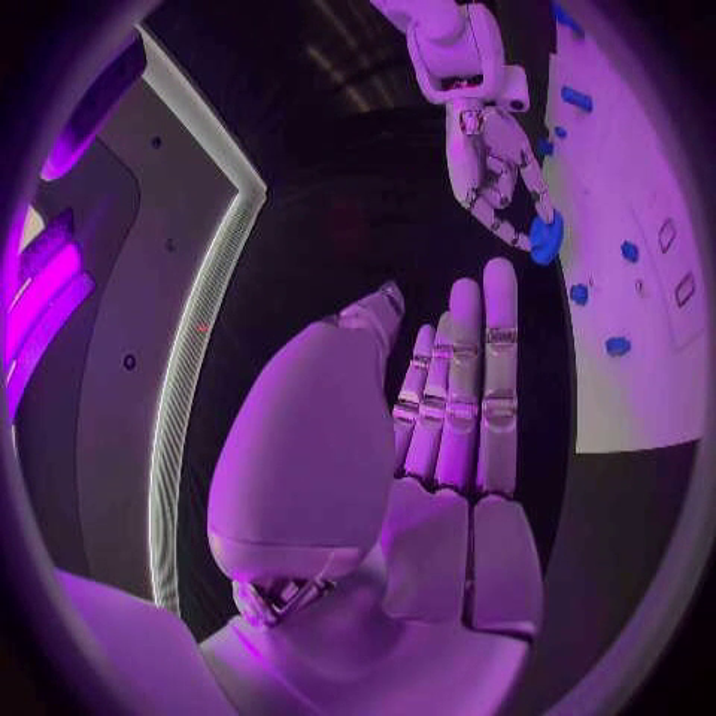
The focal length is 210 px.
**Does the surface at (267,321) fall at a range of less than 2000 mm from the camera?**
Yes.

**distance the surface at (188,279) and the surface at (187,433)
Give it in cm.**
85.8 cm.

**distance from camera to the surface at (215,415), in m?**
0.983 m.

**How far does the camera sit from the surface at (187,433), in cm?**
106.0 cm.

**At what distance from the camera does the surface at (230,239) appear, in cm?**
125.5 cm.

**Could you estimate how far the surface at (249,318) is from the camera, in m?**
1.055 m.

